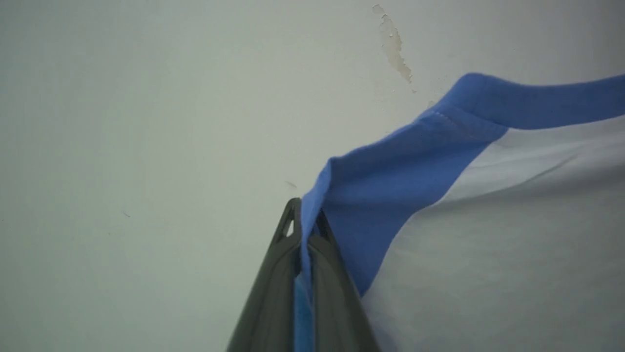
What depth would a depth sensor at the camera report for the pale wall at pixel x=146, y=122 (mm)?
Depth: 293 mm.
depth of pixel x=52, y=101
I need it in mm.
Its depth is about 292 mm.
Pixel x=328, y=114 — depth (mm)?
Around 284 mm.
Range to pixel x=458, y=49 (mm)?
280 mm from the camera.
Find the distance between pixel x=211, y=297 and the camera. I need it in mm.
Somewhere near 301 mm.
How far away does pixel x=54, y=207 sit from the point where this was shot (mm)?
I'd say 303 mm.
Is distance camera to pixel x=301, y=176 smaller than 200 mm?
nope
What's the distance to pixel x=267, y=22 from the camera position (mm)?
Close to 291 mm.
